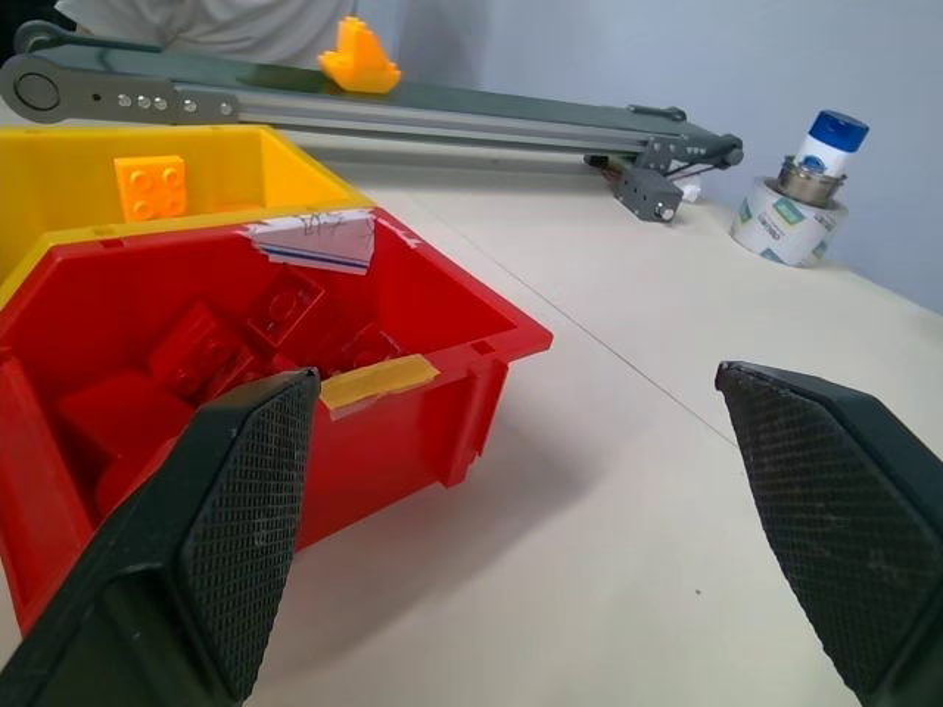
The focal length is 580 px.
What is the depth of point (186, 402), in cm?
22.1
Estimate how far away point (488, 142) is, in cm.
55.5
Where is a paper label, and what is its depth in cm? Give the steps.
Position in the image: (311, 240)
Opposite edges: (310, 215), (310, 267)
Apparent span = 267 - 215 = 52 px
Actual span ≈ 2.3 cm
Distance from the camera = focal length * actual span / apparent span = 580 * 2.3 / 52 = 25.7 cm
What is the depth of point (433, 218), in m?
0.49
